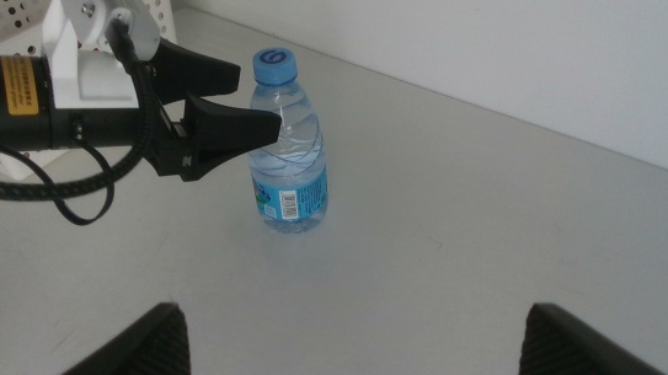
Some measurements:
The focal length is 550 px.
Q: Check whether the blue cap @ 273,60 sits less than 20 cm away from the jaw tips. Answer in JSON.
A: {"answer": false}
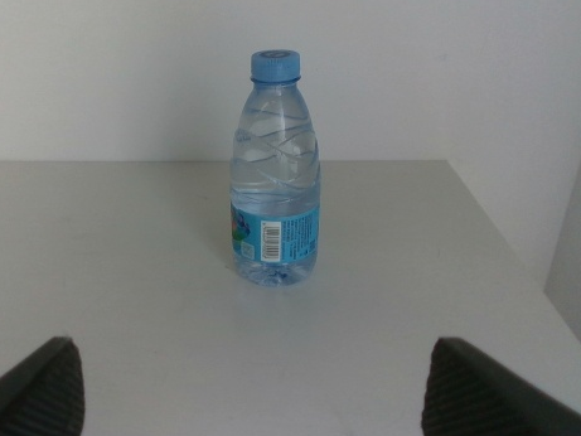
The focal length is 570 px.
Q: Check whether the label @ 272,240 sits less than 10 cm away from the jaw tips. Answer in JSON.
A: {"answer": false}
